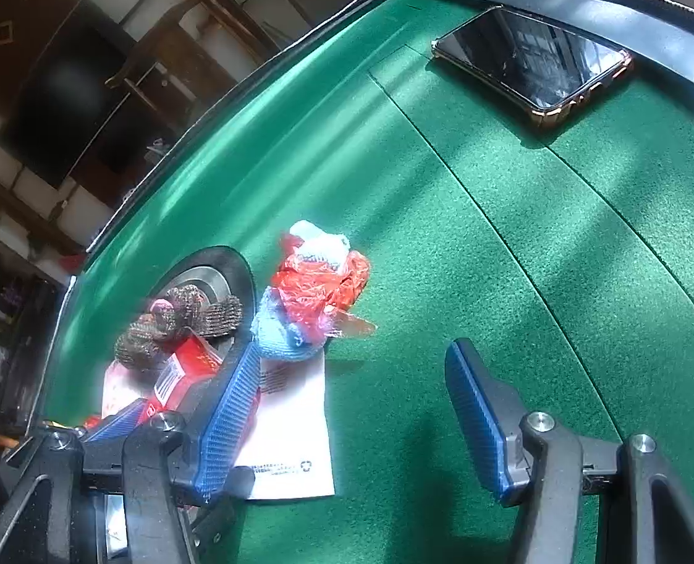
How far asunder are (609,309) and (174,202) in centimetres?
48.0

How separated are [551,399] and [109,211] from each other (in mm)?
2972

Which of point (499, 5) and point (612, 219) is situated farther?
point (499, 5)

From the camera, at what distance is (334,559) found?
0.123 m

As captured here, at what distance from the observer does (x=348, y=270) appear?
17.2cm

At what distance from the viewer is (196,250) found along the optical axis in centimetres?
33.1

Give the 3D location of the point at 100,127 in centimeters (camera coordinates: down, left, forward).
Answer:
(-93.7, 155.7, 187.1)

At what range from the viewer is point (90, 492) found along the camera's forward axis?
59mm

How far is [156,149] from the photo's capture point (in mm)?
2097

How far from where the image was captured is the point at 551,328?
0.402ft

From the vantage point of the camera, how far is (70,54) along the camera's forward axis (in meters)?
1.465

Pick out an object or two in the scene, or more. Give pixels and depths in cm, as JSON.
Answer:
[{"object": "green table", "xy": [623, 265], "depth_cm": 11.3}, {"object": "white paper sheet", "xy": [290, 432], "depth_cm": 16.4}, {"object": "dark phone", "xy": [537, 61], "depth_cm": 17.6}, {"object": "green felt", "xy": [428, 265], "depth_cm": 17.1}]

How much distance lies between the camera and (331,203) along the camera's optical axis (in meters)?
0.242

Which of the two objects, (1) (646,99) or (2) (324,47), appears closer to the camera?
(1) (646,99)

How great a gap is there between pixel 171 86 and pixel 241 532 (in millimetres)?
2401

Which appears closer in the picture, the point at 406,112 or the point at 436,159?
the point at 436,159

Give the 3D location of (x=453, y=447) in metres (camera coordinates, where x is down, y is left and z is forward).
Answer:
(0.060, -0.038, 0.124)

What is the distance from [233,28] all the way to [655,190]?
87.53 inches
